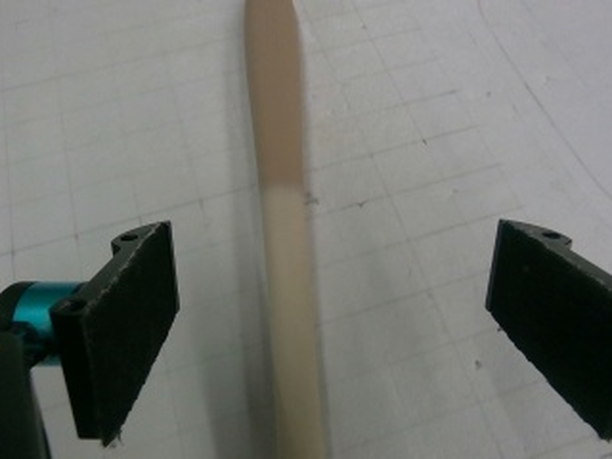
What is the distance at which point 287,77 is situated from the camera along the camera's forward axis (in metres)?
0.183

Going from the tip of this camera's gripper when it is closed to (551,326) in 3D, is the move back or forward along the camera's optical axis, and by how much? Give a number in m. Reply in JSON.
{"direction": "back", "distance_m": 0.036}

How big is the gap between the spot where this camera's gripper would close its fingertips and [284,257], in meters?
0.042

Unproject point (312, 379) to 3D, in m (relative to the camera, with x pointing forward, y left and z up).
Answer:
(0.136, -0.002, -0.049)

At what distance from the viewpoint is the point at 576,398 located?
0.073 meters

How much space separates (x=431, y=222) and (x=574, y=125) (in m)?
0.082

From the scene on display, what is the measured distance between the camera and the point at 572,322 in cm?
7.3

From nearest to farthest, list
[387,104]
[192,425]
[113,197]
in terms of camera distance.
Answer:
[192,425], [113,197], [387,104]

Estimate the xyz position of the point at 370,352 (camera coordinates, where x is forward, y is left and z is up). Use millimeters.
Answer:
(142, -22, -42)

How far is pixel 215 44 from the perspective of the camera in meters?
0.190

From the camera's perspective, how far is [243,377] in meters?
0.137

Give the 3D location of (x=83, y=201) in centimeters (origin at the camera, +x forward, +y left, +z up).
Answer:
(15.8, 8.7, 1.1)

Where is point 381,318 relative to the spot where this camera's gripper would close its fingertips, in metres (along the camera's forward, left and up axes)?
(0.034, -0.022, -0.025)

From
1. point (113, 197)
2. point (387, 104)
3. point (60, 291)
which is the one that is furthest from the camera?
point (387, 104)

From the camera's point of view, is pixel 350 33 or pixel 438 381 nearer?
pixel 438 381

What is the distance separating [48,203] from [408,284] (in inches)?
5.53

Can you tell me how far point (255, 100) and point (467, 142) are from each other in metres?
0.091

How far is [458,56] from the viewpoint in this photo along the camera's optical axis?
0.635 feet

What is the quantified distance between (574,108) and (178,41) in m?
0.180

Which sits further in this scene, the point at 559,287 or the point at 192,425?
the point at 192,425

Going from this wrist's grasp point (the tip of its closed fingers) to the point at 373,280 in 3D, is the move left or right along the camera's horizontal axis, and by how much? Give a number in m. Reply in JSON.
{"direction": "right", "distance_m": 0.020}

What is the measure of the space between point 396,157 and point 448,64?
5.8cm

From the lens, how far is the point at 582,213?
0.542 ft

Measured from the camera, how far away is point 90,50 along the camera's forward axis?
0.613ft

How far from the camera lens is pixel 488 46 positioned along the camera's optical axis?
0.196m

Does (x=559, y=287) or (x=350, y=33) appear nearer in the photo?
(x=559, y=287)

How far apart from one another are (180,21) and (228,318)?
0.471ft
